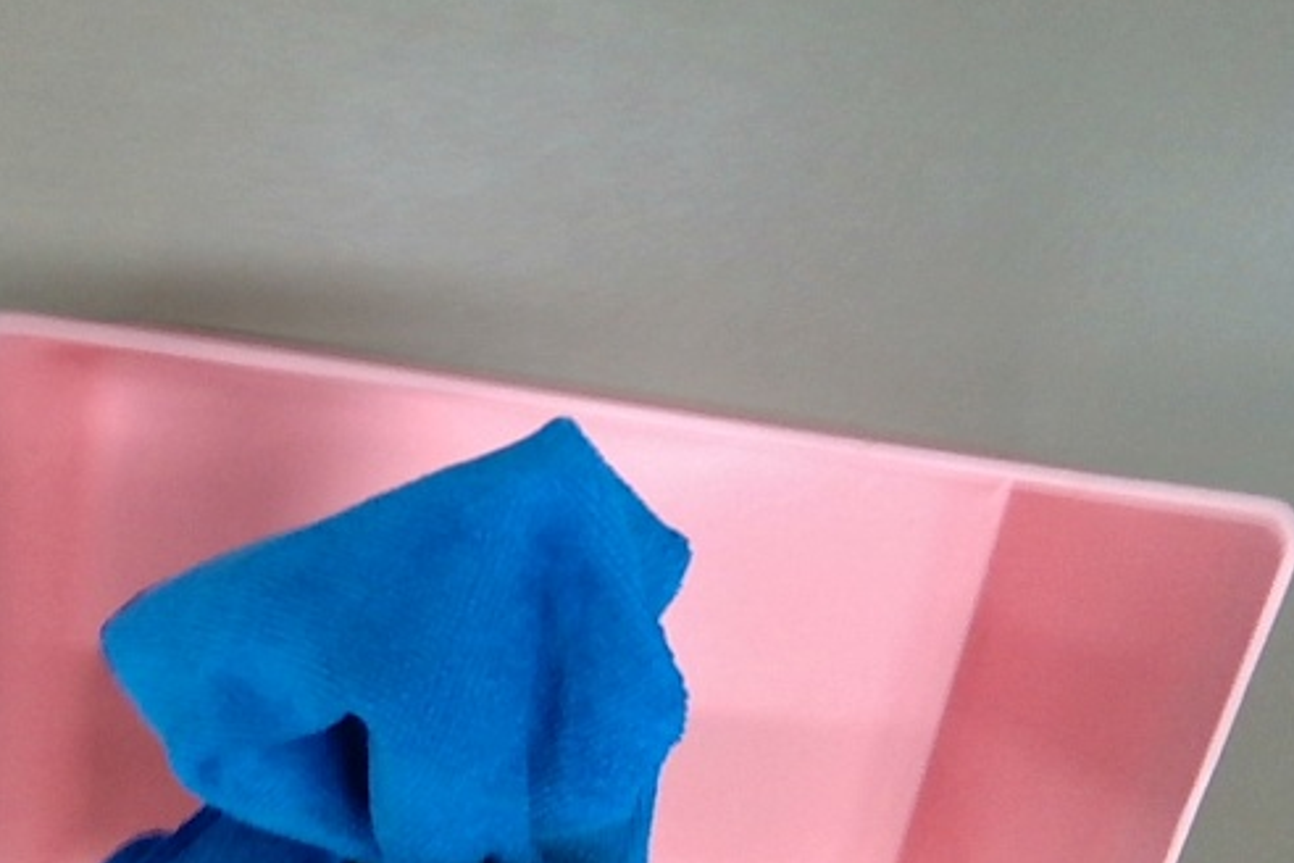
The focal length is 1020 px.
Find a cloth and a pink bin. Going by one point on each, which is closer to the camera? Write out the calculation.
Cloth: pixel (422, 685), depth ≈ 14.1 cm
Pink bin: pixel (963, 666), depth ≈ 35.4 cm
Depths: 14.1 < 35.4
Closer: cloth
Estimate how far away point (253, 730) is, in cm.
14.5
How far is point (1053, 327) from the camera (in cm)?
32.6
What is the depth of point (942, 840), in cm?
35.7
